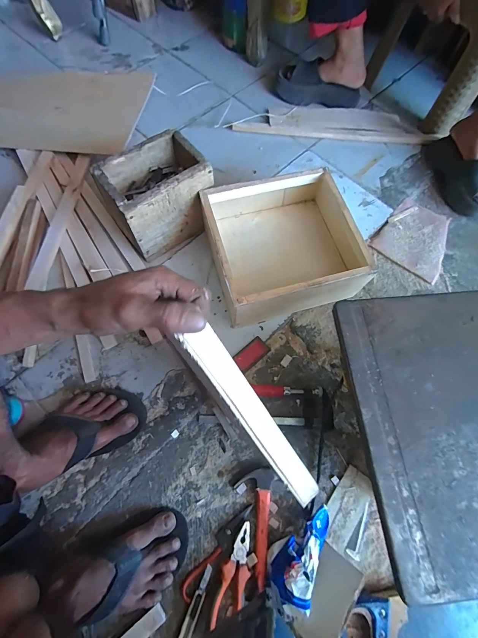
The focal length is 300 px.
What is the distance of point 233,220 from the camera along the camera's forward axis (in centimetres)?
70.3

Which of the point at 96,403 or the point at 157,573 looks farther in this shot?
the point at 96,403

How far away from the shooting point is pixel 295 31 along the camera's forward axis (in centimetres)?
107.7

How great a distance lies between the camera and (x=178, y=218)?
2.074 feet

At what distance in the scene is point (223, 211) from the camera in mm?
682

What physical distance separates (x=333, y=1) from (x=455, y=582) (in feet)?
3.943

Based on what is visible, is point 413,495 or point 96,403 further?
point 96,403

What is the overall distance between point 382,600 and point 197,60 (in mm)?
1399

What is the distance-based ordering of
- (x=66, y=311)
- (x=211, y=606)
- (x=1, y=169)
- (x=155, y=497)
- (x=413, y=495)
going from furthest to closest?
(x=1, y=169)
(x=155, y=497)
(x=211, y=606)
(x=413, y=495)
(x=66, y=311)

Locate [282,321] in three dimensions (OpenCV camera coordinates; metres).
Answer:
(0.093, 0.005, 0.651)

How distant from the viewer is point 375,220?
75.6cm

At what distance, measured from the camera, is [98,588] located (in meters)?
0.430

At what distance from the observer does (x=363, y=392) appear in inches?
14.57

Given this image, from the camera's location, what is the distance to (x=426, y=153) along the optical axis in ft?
2.723

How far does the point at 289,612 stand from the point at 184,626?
16.1cm

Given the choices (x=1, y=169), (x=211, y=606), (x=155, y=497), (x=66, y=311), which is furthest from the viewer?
(x=1, y=169)

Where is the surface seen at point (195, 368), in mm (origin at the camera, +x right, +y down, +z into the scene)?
(-80, 90, 549)

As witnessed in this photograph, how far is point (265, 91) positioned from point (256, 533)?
43.98 inches

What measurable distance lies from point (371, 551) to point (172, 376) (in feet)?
1.509

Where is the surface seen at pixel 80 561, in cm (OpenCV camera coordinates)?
(-24.2, 36.9, 45.9)

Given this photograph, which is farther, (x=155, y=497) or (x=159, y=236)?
(x=159, y=236)

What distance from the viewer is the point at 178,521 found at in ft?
1.674

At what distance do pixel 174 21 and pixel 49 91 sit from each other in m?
0.526
